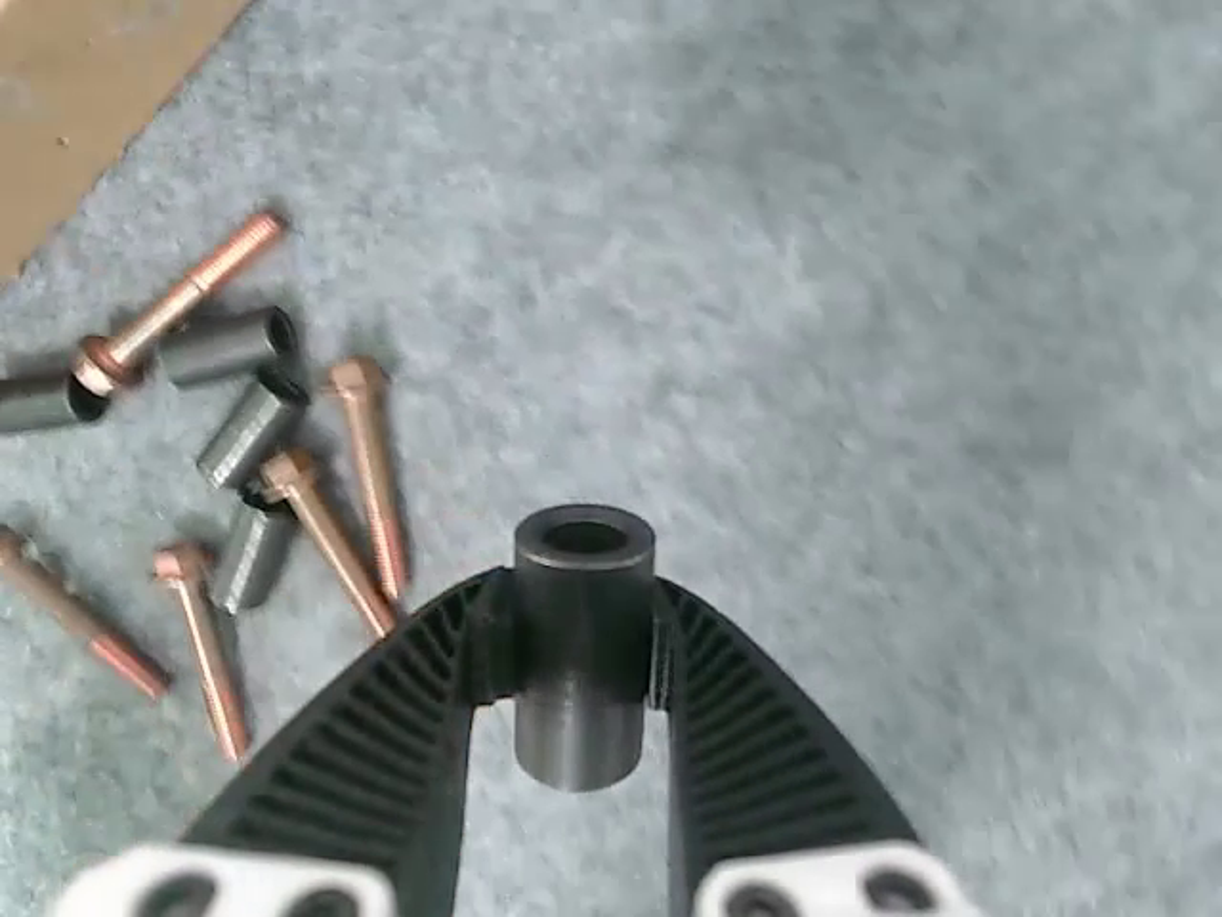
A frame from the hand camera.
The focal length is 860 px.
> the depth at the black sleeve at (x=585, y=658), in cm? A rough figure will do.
12 cm
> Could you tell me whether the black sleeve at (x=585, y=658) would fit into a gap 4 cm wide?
Yes
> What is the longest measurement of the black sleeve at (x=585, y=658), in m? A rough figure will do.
0.04 m
